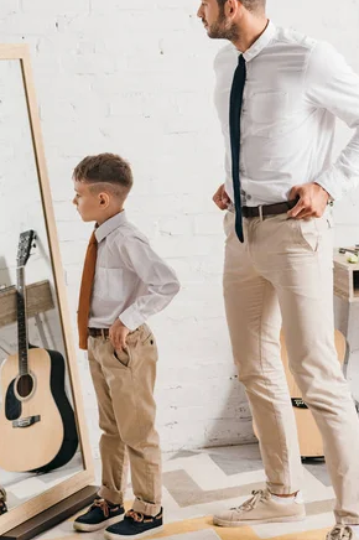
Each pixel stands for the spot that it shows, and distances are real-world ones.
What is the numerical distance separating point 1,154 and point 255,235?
2.48 feet

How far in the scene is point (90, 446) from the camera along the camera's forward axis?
3.19m

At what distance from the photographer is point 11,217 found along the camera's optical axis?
8.80 ft

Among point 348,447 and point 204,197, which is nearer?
point 348,447

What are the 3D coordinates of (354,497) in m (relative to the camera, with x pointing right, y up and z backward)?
(0.43, -0.56, -2.42)

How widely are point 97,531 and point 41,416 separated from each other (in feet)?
1.15

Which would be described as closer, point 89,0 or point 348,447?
point 348,447

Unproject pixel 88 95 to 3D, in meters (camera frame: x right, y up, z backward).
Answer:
(-0.29, 0.56, -3.11)

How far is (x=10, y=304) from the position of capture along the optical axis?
267cm

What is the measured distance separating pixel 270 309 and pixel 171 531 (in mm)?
663

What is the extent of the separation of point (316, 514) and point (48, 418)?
80 centimetres

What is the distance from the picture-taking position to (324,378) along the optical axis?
2400 millimetres

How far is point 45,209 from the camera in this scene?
279 centimetres

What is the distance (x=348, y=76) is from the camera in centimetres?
232

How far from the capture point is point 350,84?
231 cm

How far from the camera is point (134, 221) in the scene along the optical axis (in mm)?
3213

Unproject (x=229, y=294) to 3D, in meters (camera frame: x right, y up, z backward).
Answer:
(0.13, -0.06, -2.60)

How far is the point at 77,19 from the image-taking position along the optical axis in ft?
10.0

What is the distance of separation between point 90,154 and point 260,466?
1.16 metres

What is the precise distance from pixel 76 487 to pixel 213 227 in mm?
967

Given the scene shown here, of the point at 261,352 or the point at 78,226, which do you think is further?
the point at 78,226
